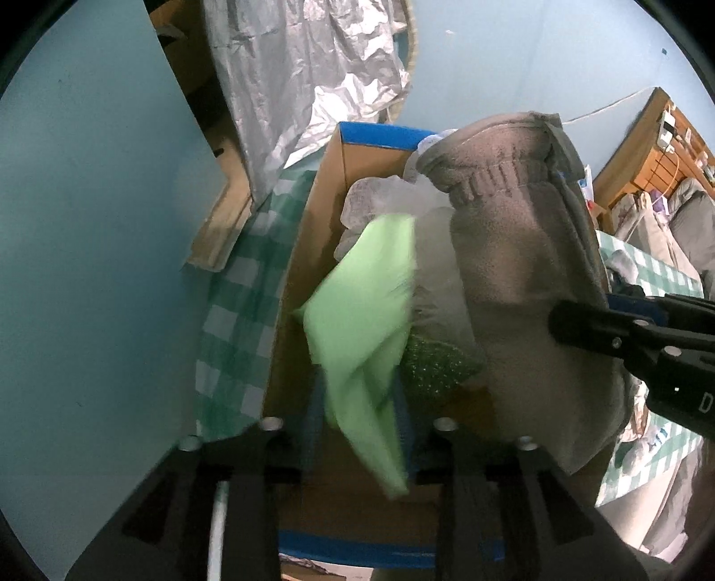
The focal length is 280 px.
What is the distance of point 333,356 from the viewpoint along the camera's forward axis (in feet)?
0.418

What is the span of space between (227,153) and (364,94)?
247 mm

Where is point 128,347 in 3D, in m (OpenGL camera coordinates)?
(-0.198, -0.041, -0.177)

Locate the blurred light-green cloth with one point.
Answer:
(362, 313)

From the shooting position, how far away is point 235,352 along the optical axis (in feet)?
0.804

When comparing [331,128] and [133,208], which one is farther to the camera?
[331,128]

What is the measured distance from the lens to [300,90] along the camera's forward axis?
27.5 centimetres

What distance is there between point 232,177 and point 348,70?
264 millimetres

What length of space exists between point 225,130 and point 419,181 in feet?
1.066

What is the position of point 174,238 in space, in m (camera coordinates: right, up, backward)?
(-0.171, 0.059, -0.214)

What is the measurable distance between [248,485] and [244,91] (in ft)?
0.971

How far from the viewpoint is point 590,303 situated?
0.294ft

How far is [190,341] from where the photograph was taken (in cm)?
24.5

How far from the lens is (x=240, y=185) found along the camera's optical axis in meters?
0.269

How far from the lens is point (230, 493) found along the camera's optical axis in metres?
0.049

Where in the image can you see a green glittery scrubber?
(436, 362)

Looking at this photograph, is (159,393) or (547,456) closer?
(547,456)

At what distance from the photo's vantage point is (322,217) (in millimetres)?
193

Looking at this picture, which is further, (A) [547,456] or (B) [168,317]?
(B) [168,317]

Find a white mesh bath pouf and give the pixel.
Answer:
(384,197)
